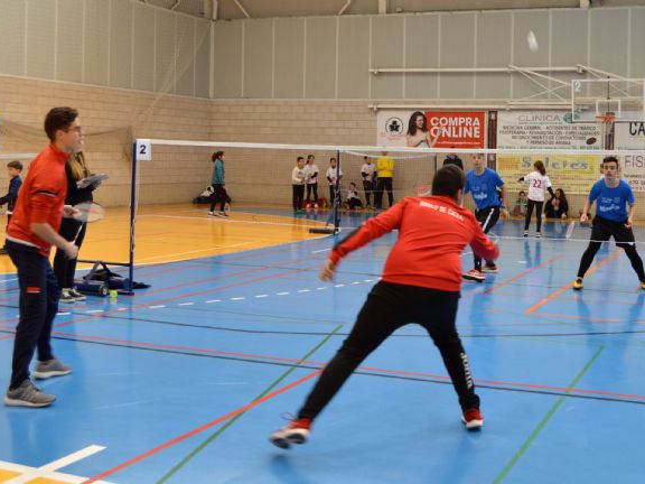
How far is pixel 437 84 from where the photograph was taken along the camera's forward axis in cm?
3213

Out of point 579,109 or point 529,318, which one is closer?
point 529,318

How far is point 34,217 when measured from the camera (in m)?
6.47

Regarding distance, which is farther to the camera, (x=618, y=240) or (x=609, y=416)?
(x=618, y=240)

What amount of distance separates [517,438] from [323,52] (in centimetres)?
2909

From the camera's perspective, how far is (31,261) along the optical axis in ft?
22.1

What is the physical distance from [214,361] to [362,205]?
940 inches

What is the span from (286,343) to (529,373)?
8.48 feet

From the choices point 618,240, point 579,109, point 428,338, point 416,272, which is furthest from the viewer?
point 579,109

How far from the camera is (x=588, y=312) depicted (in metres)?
11.6

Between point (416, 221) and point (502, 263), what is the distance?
11.3 m

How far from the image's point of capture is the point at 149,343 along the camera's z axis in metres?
9.04

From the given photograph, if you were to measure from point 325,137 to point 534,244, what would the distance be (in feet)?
48.6

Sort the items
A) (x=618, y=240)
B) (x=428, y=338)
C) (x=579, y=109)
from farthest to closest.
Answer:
(x=579, y=109), (x=618, y=240), (x=428, y=338)

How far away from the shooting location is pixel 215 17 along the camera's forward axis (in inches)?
1396

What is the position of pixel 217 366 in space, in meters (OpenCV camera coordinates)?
(-0.97, 1.16, 8.08)

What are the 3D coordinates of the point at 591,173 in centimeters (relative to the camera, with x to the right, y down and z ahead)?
(934, -239, 3020)

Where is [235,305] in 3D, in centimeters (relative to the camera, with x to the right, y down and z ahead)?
(-117, 85, 1165)

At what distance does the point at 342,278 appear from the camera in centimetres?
1463

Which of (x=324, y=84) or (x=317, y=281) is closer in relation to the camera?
(x=317, y=281)

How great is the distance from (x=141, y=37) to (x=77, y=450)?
1093 inches

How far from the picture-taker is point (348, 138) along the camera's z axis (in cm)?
3376

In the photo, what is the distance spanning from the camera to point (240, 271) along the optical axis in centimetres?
1511
